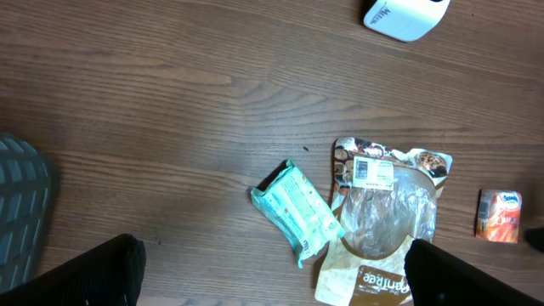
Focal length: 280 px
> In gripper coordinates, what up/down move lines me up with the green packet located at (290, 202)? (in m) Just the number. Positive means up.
-0.130
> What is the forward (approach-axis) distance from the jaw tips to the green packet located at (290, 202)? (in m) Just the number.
0.206
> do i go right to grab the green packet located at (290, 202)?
Yep
